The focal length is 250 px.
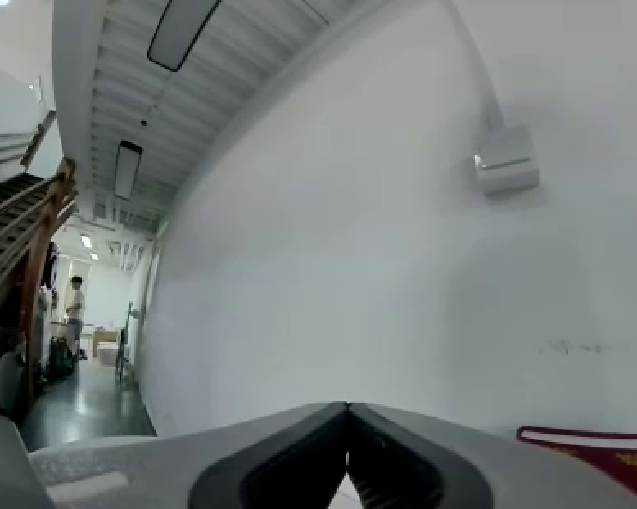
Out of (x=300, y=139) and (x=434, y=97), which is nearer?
(x=434, y=97)

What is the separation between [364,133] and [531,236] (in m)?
0.45

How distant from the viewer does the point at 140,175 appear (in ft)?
8.91

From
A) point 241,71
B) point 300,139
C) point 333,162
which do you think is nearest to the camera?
point 333,162

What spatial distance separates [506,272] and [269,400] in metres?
0.60

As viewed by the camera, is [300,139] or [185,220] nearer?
[300,139]

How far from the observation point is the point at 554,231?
0.24 metres

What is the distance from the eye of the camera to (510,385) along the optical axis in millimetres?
229

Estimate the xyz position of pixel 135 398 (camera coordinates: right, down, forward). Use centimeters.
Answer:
(-238.7, 173.2, 250.9)

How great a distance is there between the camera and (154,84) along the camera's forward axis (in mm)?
1500

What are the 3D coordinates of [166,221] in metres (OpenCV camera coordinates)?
(-1.991, -0.453, 3.060)

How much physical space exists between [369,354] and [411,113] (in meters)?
0.50

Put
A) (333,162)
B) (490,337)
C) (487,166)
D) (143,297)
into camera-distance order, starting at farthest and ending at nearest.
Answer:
(143,297) → (333,162) → (487,166) → (490,337)

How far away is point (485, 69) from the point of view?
36.8 centimetres

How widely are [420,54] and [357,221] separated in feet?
1.54

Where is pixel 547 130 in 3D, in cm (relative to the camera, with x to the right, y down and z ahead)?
(33.7, -20.2, 26.7)

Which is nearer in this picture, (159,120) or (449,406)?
(449,406)

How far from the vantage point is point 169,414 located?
1.32 meters

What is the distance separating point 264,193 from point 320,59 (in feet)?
2.11

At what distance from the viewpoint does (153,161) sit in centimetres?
243.8

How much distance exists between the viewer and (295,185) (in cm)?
73.8

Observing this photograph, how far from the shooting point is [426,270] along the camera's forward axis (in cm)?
36.6

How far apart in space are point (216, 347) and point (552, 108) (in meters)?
1.14
